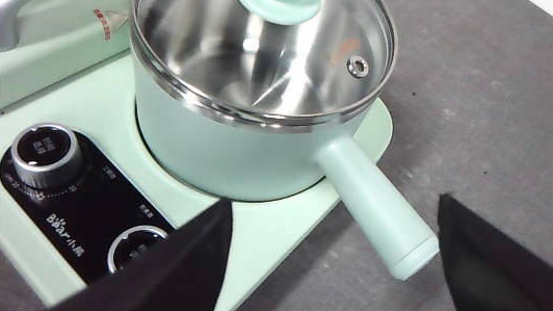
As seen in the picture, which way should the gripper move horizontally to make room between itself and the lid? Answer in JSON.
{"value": "right"}
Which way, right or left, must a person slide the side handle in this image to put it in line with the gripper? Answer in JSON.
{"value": "left"}
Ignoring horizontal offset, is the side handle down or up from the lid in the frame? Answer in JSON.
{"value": "down"}
